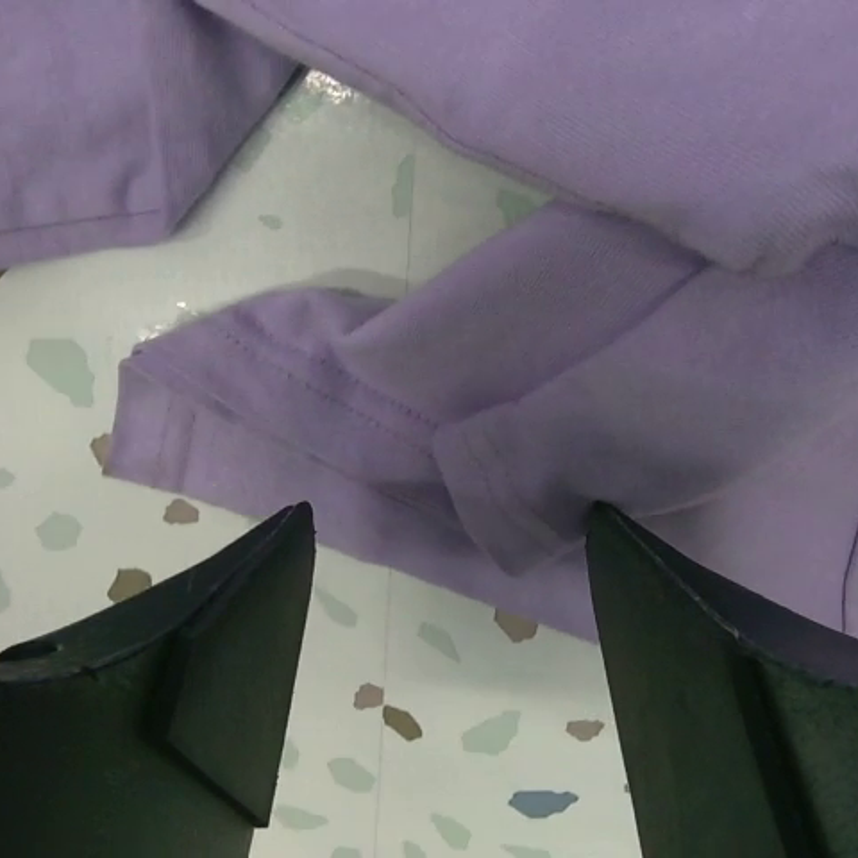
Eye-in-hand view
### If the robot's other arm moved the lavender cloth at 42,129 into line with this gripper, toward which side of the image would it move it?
Right

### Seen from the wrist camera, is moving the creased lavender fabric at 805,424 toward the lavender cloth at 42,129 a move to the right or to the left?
Left

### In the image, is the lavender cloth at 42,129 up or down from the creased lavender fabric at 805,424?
Up

